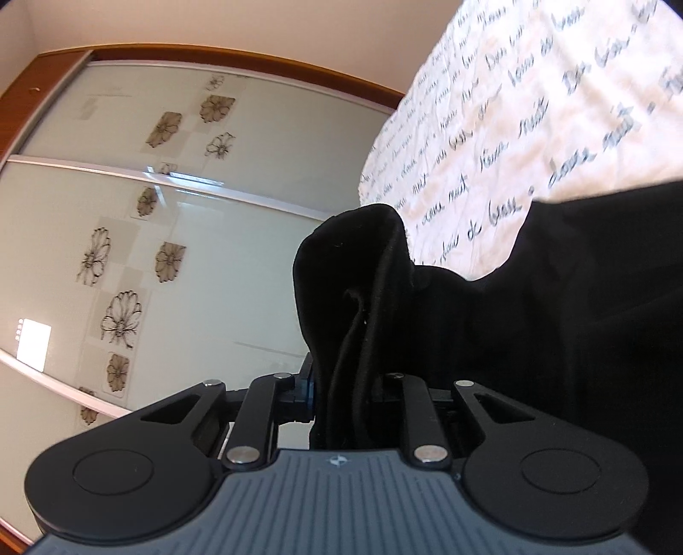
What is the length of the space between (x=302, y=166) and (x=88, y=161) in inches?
34.52

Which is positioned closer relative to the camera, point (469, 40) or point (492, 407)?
point (492, 407)

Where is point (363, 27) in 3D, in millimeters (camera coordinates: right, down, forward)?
(106, -1098, 1017)

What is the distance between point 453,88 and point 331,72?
1212 millimetres

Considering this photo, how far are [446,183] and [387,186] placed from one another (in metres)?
0.21

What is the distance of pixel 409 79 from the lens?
1.26 m

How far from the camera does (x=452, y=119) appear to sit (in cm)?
33.4

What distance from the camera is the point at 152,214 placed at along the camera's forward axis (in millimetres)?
909

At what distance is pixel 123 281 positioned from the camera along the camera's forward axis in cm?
82.0

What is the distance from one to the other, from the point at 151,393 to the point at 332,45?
152.2 cm

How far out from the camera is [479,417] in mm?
66

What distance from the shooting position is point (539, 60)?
7.06 inches

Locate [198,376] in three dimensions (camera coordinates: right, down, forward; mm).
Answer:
(-401, 257, 821)

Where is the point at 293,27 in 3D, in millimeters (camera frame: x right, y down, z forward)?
(-200, -1137, 1044)

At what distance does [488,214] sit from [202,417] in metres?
0.26

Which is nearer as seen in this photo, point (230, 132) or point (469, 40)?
point (469, 40)

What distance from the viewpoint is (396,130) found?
1.803 ft

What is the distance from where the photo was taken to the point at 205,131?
1.07 meters

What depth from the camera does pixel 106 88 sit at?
991 millimetres

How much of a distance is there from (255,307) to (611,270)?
2.970 ft

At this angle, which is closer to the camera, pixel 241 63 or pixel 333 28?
pixel 333 28

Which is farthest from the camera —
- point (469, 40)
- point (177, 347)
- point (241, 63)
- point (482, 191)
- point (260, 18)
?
point (241, 63)

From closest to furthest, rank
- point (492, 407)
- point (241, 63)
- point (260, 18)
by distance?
point (492, 407)
point (260, 18)
point (241, 63)
